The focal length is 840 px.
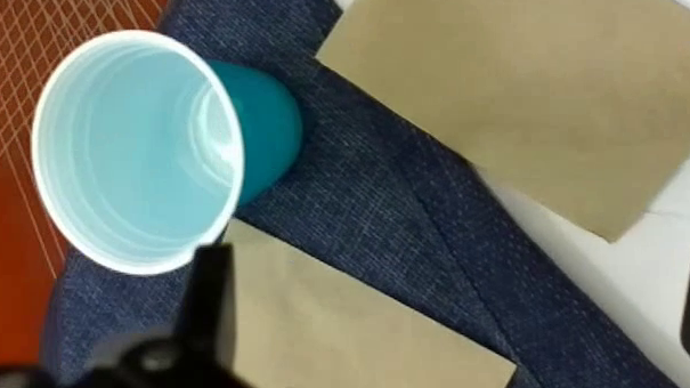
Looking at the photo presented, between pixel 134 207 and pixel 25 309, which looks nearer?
pixel 134 207

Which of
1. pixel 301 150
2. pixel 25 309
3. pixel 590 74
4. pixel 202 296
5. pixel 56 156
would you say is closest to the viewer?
pixel 202 296

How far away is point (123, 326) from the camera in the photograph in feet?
1.583

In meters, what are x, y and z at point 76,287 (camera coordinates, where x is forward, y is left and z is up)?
(0.489, 0.159, -0.055)

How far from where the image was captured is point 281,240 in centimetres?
44.1

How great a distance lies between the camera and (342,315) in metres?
0.437

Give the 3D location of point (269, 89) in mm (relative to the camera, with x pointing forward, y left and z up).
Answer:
(388, 35, 49)

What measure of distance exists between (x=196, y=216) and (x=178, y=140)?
0.063 m

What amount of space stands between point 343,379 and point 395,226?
0.086 m

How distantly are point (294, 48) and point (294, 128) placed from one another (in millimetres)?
44

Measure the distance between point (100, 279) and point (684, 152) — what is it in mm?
318

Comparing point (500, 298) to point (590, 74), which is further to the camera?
point (500, 298)

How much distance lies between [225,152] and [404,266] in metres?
0.111

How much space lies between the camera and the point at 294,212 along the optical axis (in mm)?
438

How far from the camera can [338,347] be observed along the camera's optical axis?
1.443 feet

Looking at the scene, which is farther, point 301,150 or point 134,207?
point 301,150

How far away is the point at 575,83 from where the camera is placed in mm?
380

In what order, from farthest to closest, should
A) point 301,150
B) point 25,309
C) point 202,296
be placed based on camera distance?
point 25,309, point 301,150, point 202,296

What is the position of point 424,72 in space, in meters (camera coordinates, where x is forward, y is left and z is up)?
(0.395, -0.037, 0.057)

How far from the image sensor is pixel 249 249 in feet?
1.463

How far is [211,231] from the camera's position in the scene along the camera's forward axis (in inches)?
12.92

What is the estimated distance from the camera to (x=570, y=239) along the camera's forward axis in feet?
1.315

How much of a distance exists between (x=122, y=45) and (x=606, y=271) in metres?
0.242
